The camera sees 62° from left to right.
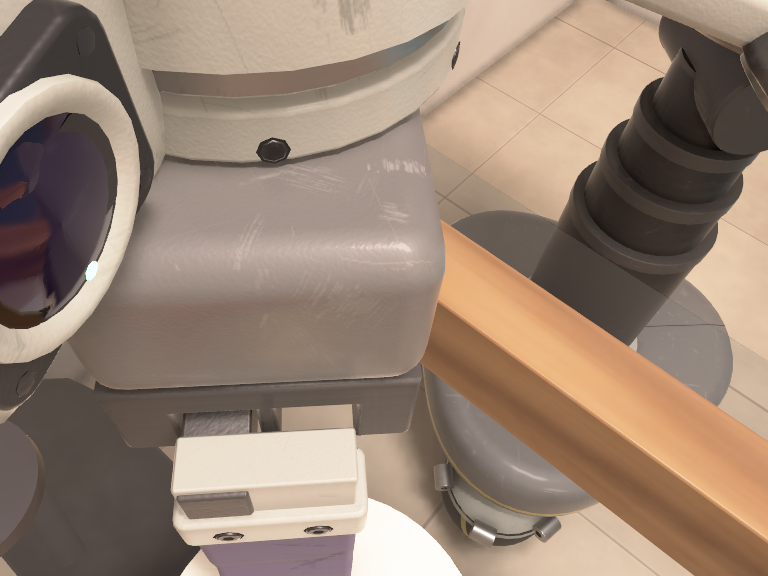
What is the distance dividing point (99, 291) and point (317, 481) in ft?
0.161

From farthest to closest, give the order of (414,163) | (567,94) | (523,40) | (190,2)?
(523,40)
(567,94)
(414,163)
(190,2)

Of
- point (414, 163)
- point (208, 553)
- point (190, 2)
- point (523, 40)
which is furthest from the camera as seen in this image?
point (523, 40)

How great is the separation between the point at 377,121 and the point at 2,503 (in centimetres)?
22.7

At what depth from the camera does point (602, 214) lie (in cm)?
67.8

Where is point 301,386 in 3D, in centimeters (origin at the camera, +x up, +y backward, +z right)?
(-1.5, -9.6, -1.2)

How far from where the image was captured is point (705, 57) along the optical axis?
0.534 meters

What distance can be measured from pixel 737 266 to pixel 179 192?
1517 mm

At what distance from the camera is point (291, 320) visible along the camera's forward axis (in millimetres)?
79

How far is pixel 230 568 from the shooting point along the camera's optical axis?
0.437 ft

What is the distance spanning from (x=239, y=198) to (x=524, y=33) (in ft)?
6.100

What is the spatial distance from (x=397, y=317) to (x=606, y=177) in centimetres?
62.8

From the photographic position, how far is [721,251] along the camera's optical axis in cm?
139.4

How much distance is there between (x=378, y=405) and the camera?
0.335 feet

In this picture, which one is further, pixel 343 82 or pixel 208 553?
pixel 208 553

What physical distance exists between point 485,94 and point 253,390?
5.385ft

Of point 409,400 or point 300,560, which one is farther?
point 300,560

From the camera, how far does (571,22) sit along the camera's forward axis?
185.2cm

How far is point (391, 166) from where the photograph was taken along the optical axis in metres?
0.081

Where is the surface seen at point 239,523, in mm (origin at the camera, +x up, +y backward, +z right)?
(-38, -103, -23)

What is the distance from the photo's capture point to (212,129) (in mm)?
74

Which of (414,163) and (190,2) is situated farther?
(414,163)

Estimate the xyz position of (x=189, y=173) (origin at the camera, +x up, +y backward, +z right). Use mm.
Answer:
(14, -78, -24)
